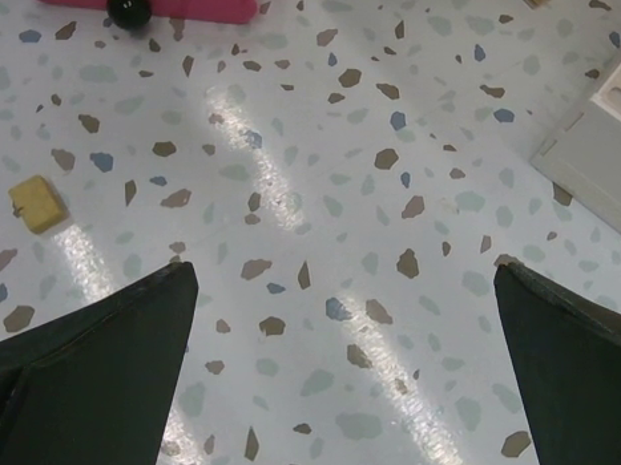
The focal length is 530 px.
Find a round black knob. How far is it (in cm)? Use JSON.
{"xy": [129, 8], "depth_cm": 36.2}
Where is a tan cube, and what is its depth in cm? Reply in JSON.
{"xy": [37, 203], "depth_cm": 33.3}
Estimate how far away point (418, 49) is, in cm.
40.8
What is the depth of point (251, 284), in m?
0.34
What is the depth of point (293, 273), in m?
0.34
